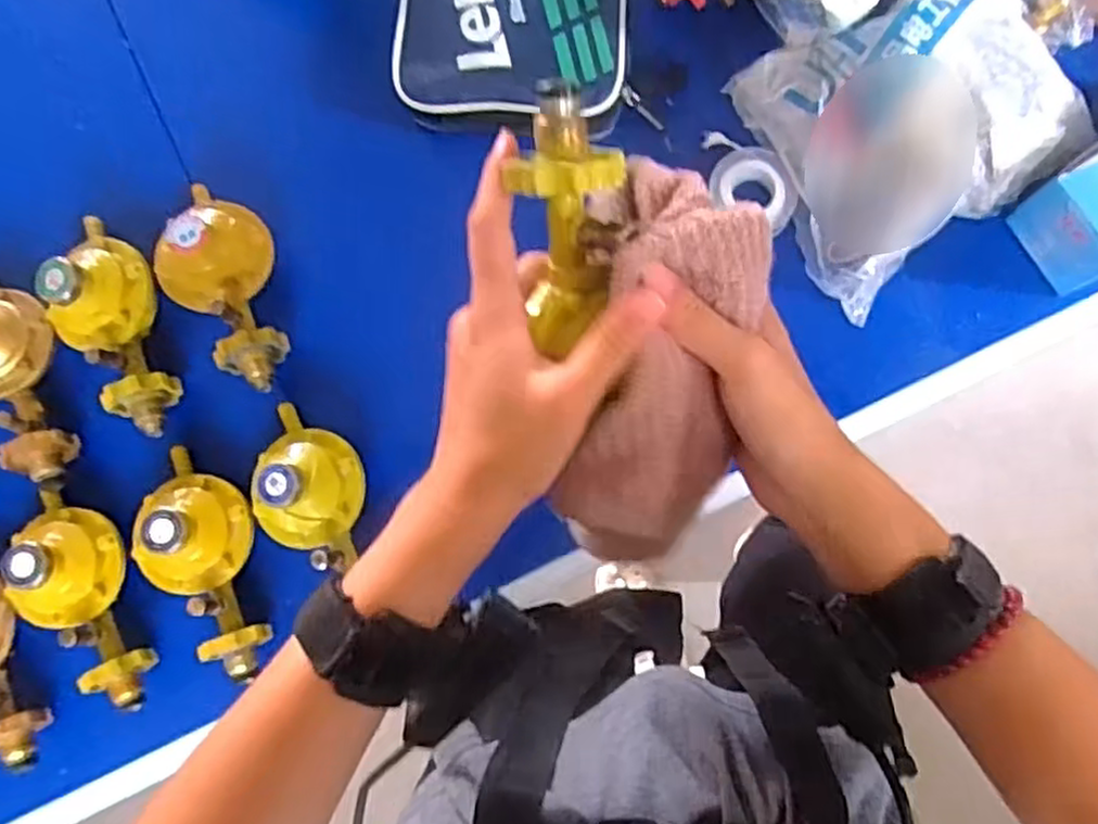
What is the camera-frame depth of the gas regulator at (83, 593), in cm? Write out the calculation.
Opposite edges: (62, 505), (120, 709)
Actual size across the view ≈ 15.0 cm
Size in the image = √((120 − 62)² + (709 − 505)²) = 212 px
Focal length ≈ 770 px
Distance = focal length × actual size / size in the image = 770 × 15.0 / 212 = 54.5 cm
